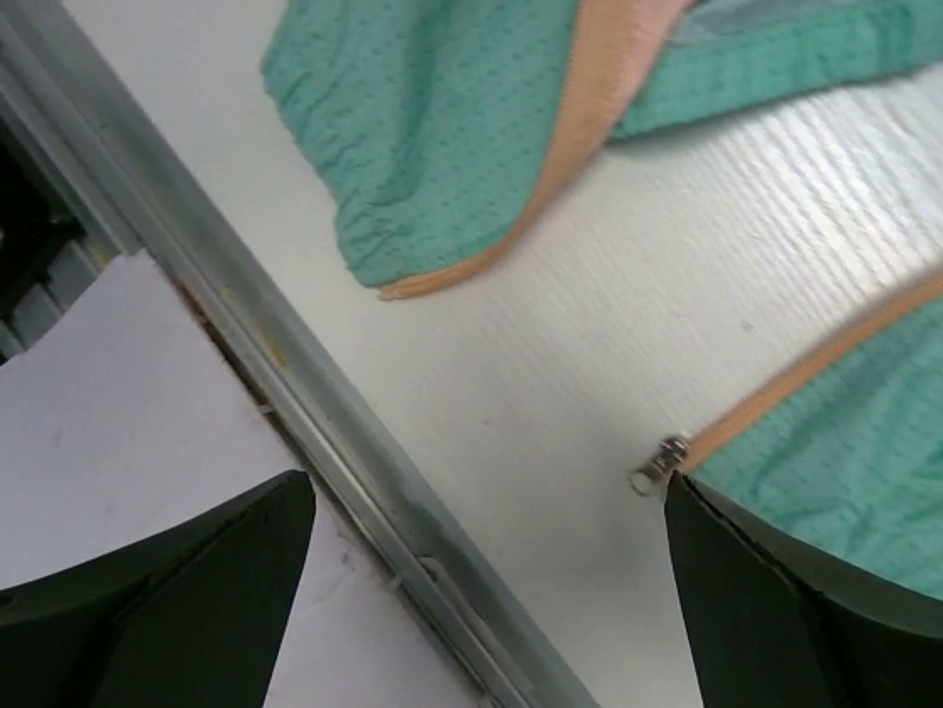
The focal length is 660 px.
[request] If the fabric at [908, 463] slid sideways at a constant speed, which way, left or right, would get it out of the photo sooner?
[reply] right
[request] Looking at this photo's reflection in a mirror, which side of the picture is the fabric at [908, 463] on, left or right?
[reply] left
